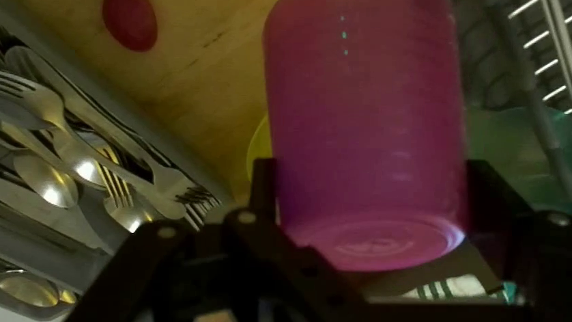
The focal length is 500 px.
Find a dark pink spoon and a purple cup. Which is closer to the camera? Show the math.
Dark pink spoon: pixel (129, 16), depth ≈ 32.8 cm
Purple cup: pixel (364, 91), depth ≈ 14.2 cm
Depths: 14.2 < 32.8
Closer to the camera: purple cup
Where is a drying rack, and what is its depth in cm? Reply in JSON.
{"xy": [559, 16], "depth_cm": 23.4}
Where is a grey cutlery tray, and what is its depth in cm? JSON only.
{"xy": [39, 40], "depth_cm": 29.1}
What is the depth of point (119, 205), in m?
0.41
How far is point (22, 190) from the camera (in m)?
0.41
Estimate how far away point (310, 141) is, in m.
0.14
